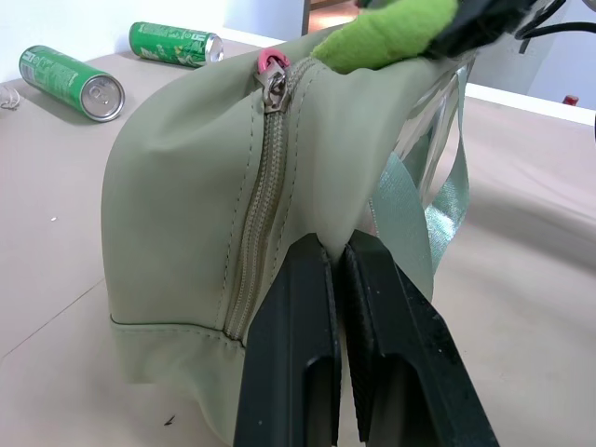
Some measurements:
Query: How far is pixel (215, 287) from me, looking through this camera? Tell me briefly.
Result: The camera is separated from pixel (215, 287) by 11.8 cm.
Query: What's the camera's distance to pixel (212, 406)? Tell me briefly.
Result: The camera sees pixel (212, 406) at a depth of 14.1 cm.
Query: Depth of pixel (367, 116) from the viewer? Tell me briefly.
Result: Pixel (367, 116) sits 9.1 cm from the camera.
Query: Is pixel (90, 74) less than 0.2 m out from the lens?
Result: No.
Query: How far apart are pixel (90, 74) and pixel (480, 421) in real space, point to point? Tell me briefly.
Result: The straight-line distance between pixel (90, 74) and pixel (480, 421) is 47.3 cm.
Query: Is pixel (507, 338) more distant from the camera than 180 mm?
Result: Yes.
